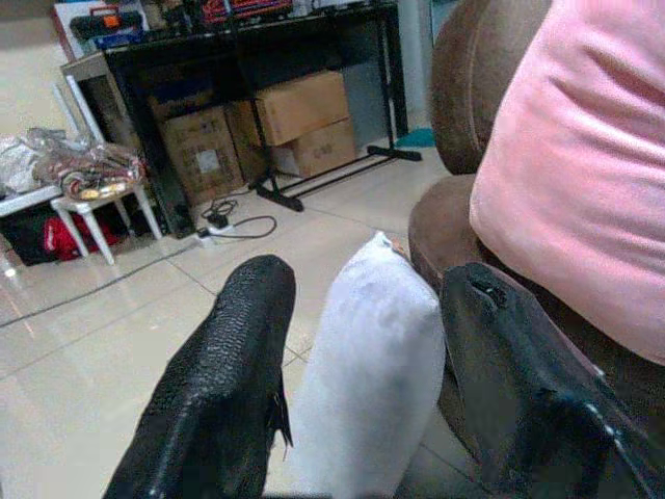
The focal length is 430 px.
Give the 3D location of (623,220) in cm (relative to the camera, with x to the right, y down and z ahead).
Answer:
(18.1, -1.9, 26.8)

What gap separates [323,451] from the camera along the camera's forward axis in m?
0.535

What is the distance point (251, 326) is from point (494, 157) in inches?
13.65

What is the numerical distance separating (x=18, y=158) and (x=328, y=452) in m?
1.744

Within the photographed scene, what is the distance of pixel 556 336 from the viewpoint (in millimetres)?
69

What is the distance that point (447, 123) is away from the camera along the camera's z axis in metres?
0.652

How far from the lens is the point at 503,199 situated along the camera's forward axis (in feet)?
1.178

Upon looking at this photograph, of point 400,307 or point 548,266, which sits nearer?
point 548,266

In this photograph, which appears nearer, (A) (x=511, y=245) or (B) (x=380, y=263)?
(A) (x=511, y=245)

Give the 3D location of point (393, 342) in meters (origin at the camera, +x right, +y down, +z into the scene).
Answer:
(0.057, 0.097, 0.443)

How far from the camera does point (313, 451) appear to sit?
55.3 centimetres

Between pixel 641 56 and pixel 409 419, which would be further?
pixel 409 419

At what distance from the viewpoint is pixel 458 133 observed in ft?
2.129

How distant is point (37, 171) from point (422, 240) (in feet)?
5.423

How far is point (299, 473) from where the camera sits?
1.901ft

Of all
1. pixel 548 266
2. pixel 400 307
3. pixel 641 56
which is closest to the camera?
pixel 641 56

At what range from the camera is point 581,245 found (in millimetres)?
296

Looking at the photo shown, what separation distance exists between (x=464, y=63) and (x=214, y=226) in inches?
46.42

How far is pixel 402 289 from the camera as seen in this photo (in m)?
0.460

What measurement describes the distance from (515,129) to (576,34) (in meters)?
0.076

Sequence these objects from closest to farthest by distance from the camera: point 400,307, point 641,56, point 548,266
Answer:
point 641,56 → point 548,266 → point 400,307

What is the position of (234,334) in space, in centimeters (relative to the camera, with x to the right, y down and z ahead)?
(-1.6, 1.3, 6.6)

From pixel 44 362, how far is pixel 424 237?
1095mm
